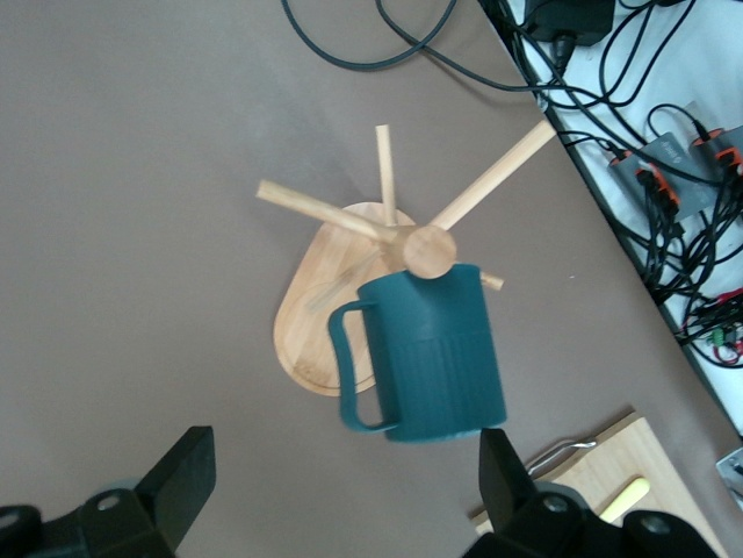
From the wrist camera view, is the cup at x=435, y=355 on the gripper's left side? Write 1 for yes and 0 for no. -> 0
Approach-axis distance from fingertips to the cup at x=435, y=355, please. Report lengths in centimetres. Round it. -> 9 cm
